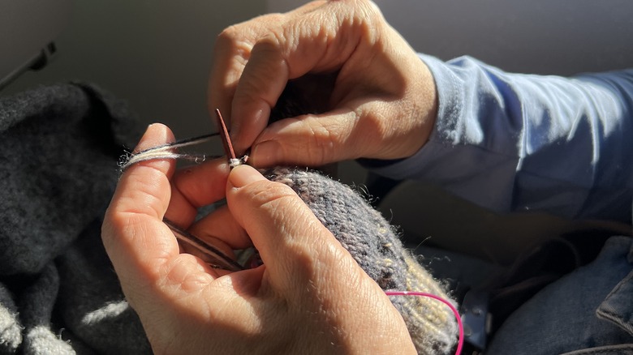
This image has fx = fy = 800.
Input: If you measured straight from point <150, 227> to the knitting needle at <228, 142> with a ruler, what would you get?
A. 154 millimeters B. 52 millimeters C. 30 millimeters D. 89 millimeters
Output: B
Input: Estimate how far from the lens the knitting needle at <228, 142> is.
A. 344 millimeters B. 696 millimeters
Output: A
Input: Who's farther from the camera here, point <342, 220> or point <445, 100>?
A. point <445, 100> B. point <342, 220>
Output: A
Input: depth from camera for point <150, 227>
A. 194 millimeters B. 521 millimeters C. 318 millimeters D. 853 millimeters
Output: C
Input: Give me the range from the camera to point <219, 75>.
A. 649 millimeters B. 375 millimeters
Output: B
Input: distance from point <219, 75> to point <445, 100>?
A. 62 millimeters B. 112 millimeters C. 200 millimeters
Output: B
